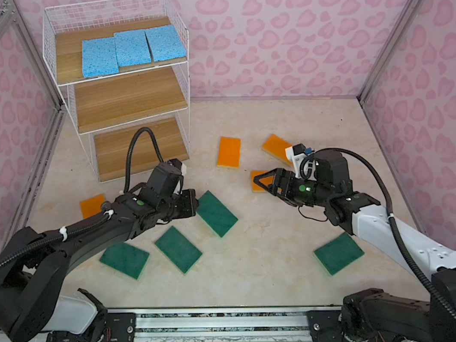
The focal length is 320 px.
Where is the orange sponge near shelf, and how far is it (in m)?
(229, 149), 1.073 m
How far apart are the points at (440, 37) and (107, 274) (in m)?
1.102
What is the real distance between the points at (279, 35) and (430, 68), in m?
0.446
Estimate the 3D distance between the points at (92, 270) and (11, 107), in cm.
55.1
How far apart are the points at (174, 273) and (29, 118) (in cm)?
70.9
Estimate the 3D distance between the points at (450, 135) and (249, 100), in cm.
61.9
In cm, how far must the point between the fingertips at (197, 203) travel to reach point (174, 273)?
18.8
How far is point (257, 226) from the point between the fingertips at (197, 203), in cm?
19.0
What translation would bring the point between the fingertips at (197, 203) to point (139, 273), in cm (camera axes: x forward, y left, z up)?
-5.0, 15.0, -16.8
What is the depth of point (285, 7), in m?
0.989
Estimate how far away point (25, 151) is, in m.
1.082
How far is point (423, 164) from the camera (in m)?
0.967
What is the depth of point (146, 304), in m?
0.792
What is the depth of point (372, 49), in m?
1.107
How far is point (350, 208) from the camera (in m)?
0.612
